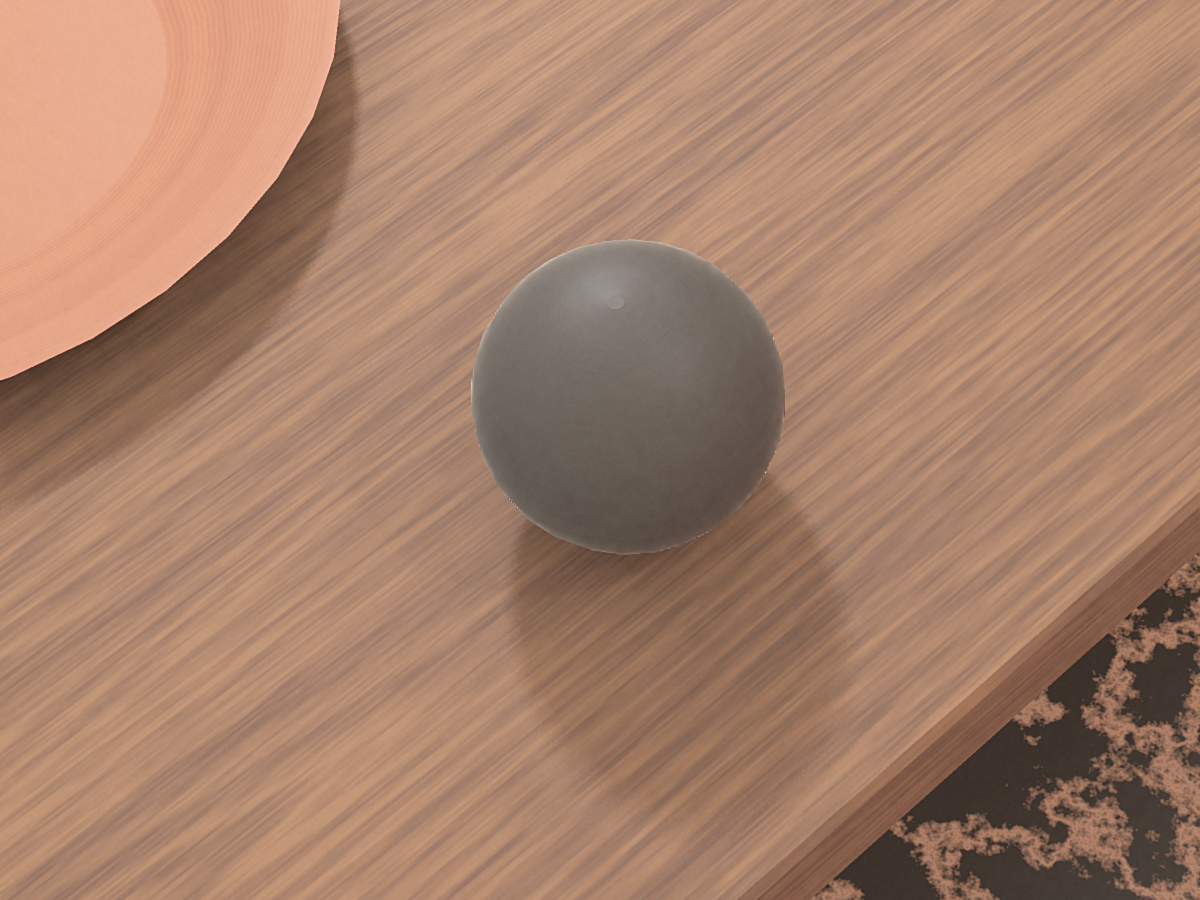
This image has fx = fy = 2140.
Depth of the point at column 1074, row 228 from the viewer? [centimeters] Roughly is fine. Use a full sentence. The distance from the camera to the point at column 1074, row 228 is 51 centimetres.
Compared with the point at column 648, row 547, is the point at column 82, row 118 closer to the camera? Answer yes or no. No
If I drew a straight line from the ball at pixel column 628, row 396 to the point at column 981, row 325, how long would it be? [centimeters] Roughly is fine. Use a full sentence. The Euclidean distance from the ball at pixel column 628, row 396 to the point at column 981, row 325 measures 11 centimetres.
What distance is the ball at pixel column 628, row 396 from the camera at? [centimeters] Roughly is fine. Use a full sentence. Along the camera's viewing axis, the ball at pixel column 628, row 396 is 42 centimetres out.
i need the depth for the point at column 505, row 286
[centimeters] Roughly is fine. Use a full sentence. The point at column 505, row 286 lies at roughly 52 centimetres from the camera.
